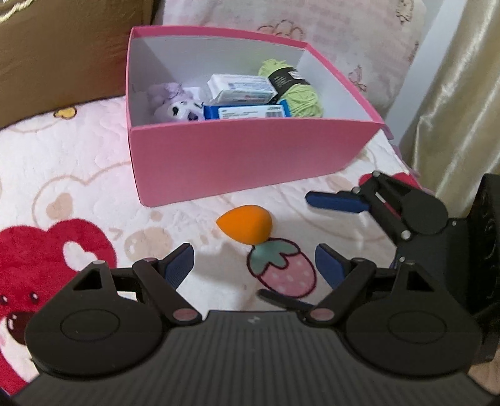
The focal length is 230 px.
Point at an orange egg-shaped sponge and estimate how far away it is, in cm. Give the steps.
Location: (249, 224)
Edges: (217, 225), (271, 225)
Apparent span = 271 − 217 = 54 px
Real span ≈ 5.2 cm
Depth = focal length × real span / apparent span = 230 × 5.2 / 54 = 22.1 cm
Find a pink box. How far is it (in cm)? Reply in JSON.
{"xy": [179, 161], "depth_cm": 17.6}
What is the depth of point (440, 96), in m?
0.458
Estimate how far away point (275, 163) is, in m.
0.237
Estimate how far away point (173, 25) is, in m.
0.253
